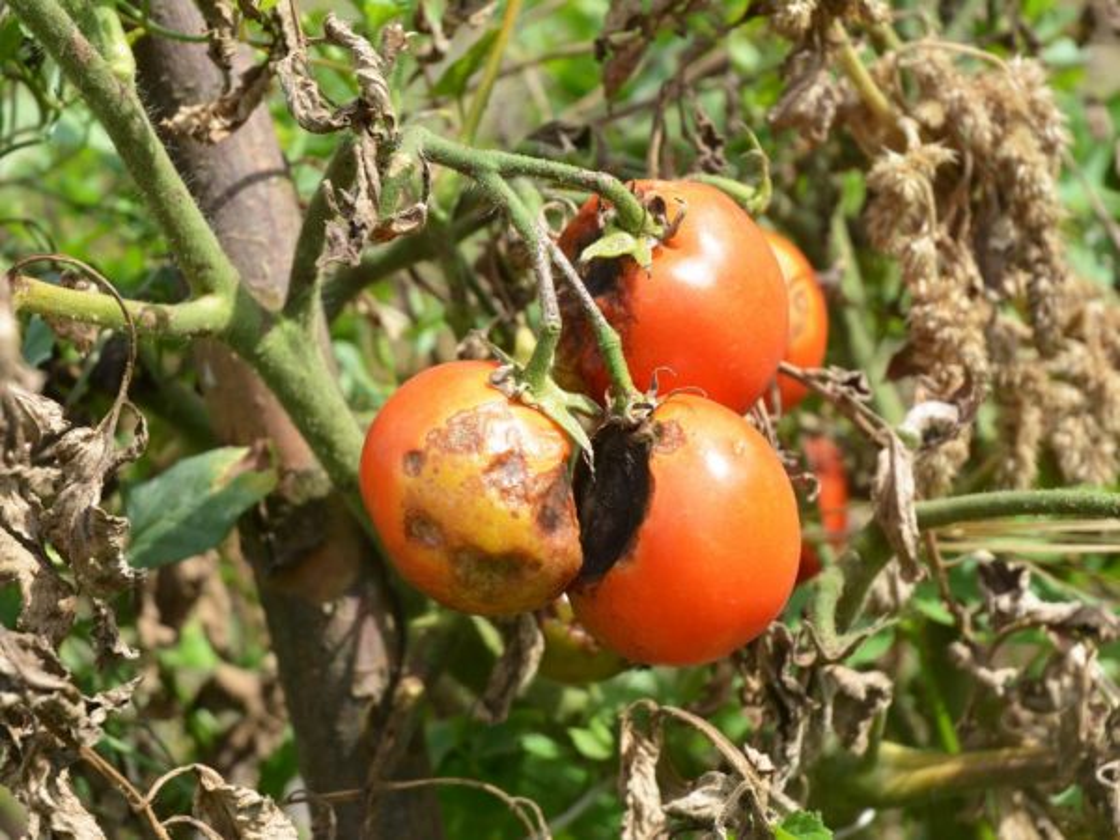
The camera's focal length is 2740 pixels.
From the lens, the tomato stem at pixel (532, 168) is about 657 millimetres away.
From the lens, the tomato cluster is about 661 millimetres away.
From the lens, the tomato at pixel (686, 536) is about 658 millimetres away.
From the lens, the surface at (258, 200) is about 818 millimetres away.
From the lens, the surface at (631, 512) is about 665 millimetres away.
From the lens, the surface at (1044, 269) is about 849 millimetres away.
